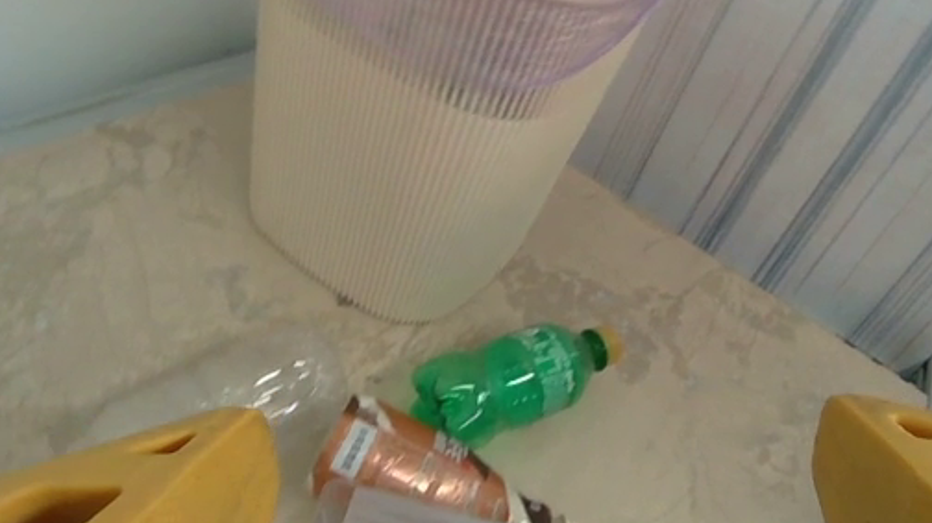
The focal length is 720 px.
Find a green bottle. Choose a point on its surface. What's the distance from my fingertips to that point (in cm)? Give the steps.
Where the fingertips would meet: pixel (538, 431), depth ≈ 9.4 cm
Green bottle: pixel (476, 394), depth ≈ 44.4 cm
Forward = object depth − fingertip depth = 44.4 − 9.4 = 35.0 cm
Right of the fingertips ≈ -3.6 cm
Down from the fingertips ≈ 10.5 cm
Distance = √(forward² + right² + down²) = √(35.0² + (-3.6)² + 10.5²) = 36.7 cm
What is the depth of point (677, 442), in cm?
53.3
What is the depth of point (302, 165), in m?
0.486
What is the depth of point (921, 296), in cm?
71.7
